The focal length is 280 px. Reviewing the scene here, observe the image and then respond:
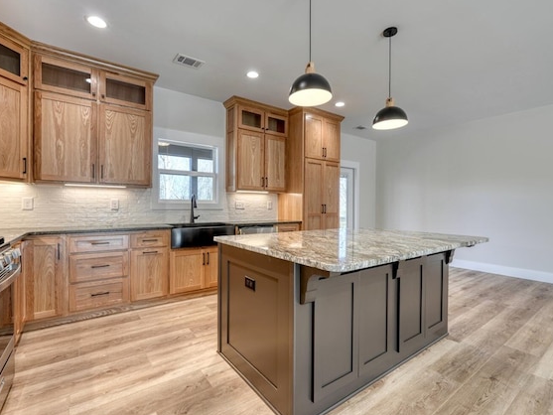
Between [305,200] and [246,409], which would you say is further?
[305,200]

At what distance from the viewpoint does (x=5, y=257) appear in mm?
1624

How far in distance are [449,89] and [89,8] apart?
401cm

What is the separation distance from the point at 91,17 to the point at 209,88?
5.05ft

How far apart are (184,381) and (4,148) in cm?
254

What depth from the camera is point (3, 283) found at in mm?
1446

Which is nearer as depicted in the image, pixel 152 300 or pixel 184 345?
pixel 184 345

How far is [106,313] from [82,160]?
162 cm

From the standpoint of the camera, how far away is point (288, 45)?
2.71 metres

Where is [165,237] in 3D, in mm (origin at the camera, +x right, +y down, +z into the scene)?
(-1265, 344, 3164)

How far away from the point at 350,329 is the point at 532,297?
3338 millimetres

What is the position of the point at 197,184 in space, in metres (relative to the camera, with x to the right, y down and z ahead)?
(-1.16, -0.34, 4.07)

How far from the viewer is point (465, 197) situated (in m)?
5.04

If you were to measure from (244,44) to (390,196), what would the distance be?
4.74m

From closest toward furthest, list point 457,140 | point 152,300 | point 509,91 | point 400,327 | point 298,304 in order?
point 298,304 < point 400,327 < point 152,300 < point 509,91 < point 457,140

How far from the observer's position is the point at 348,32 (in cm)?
249

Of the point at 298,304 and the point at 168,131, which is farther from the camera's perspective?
the point at 168,131

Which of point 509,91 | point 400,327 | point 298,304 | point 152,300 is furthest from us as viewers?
point 509,91

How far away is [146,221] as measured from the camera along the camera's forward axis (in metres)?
3.61

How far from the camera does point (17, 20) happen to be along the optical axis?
7.68 feet

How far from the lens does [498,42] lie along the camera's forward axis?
264cm

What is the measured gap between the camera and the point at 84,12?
2.26 meters

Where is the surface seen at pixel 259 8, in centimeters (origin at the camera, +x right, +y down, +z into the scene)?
(-13, -157, 221)
